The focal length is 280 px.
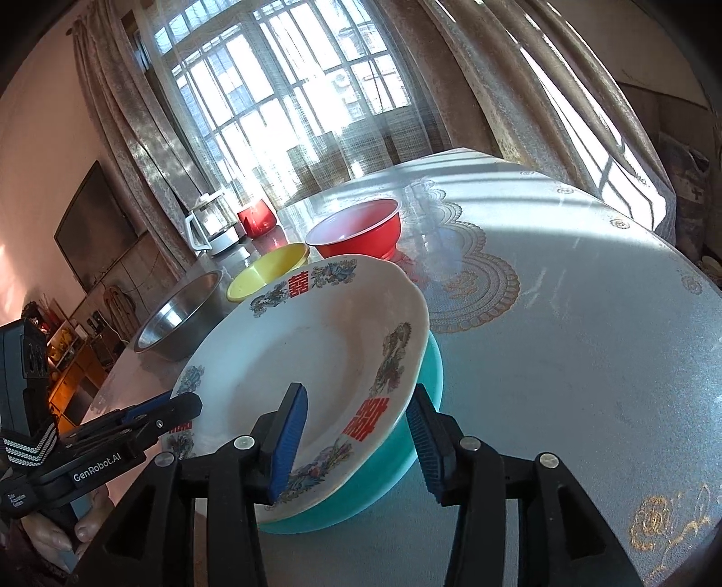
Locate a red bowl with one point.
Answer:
(356, 230)

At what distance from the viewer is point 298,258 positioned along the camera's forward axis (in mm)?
340

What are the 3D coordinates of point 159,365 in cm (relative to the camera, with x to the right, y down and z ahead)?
(-30.7, 7.8, 35.2)

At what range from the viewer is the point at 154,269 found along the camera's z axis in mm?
1383

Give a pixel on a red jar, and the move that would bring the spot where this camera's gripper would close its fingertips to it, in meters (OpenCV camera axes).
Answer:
(257,216), offset (-0.247, -0.284, 0.510)

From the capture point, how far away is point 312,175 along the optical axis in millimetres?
1076

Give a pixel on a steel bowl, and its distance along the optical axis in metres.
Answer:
(180, 311), 0.394 metres

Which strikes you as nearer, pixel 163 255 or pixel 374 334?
pixel 374 334

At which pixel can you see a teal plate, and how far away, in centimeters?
(374,478), 12.3 centimeters

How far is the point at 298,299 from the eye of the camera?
0.225 meters

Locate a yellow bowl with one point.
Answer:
(266, 271)

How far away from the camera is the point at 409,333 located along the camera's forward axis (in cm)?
12.8

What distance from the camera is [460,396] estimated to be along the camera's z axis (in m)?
0.150

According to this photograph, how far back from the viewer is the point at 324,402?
0.161 m

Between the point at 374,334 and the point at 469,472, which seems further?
the point at 374,334

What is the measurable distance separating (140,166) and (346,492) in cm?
141.5

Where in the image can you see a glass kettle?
[212, 225]

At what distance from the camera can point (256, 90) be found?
88.5 centimetres

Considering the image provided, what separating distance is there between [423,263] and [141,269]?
72.58 inches

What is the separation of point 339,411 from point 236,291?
0.244 meters

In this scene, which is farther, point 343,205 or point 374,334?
point 343,205

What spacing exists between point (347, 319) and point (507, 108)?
87.8cm

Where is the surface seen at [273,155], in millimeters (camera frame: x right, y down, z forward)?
(-356, -699, 1035)
